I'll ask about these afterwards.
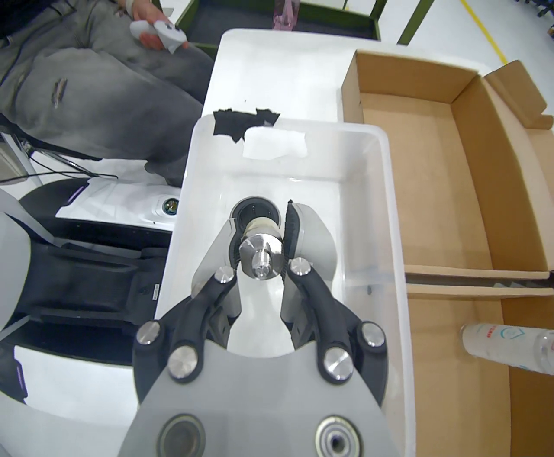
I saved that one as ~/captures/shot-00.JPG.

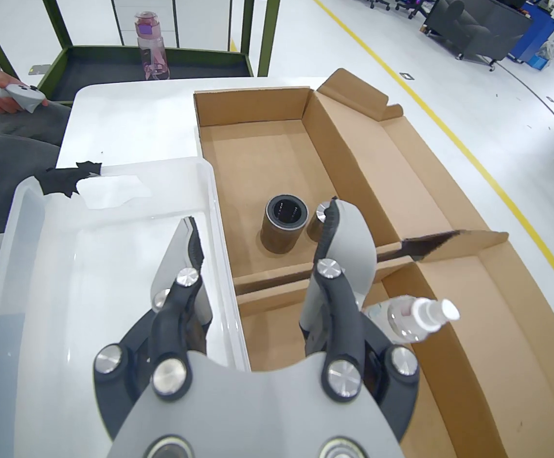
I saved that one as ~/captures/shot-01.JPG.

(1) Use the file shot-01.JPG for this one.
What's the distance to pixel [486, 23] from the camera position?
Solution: Approximately 2.197m.
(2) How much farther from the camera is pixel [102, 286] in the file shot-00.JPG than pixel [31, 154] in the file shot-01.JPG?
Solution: 0.122m.
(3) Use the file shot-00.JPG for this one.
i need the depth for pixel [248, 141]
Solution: Approximately 0.237m.
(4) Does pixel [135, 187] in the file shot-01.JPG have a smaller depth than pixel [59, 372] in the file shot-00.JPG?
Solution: Yes.
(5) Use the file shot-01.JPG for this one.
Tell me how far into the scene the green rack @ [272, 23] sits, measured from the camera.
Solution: Approximately 0.494m.
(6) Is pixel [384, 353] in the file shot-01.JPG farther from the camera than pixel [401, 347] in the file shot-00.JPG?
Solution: No.
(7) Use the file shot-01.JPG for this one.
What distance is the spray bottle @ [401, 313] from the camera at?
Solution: Approximately 0.201m.
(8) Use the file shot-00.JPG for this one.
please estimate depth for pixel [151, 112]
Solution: Approximately 0.416m.
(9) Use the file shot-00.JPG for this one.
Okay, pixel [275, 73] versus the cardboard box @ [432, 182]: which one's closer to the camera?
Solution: The cardboard box @ [432, 182].
